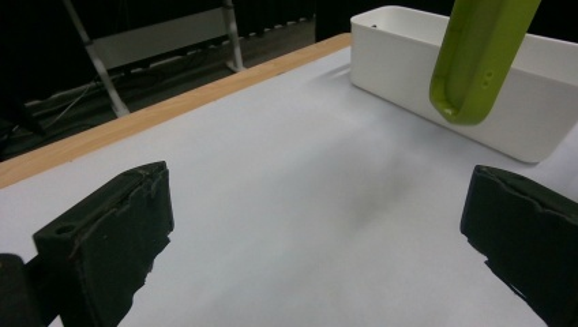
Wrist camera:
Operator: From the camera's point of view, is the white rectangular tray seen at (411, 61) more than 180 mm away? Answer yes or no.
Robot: Yes.
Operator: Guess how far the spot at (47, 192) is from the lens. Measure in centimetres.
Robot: 32.0 cm.
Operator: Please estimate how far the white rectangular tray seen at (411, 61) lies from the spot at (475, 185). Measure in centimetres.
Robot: 31.1 cm.
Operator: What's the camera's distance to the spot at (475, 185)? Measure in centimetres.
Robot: 8.4 cm.
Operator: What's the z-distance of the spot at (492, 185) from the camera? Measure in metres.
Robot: 0.078 m.
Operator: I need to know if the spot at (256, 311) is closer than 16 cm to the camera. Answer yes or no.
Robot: No.
